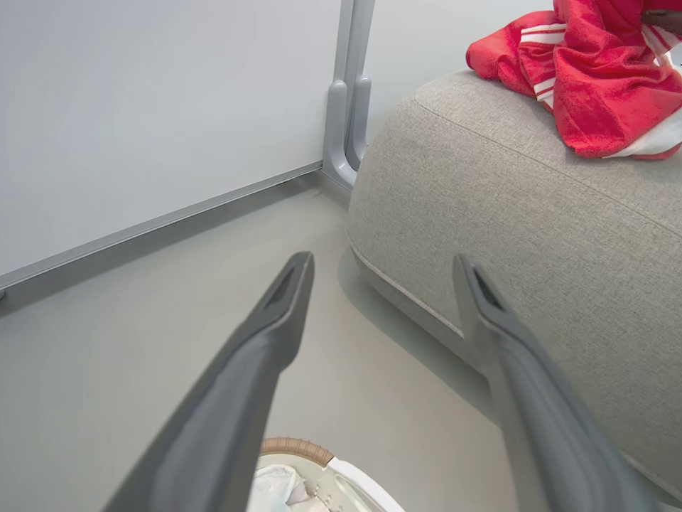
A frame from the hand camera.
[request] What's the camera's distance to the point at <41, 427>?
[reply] 39.1 cm
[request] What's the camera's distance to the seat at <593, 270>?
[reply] 27.4 cm
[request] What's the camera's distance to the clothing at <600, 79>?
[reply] 27.5 cm
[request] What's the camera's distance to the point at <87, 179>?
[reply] 43.4 cm
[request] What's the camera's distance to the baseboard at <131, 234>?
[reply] 51.9 cm
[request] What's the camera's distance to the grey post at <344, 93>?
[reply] 62.3 cm
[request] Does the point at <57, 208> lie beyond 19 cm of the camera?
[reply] Yes
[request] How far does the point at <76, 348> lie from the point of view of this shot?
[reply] 45.8 cm
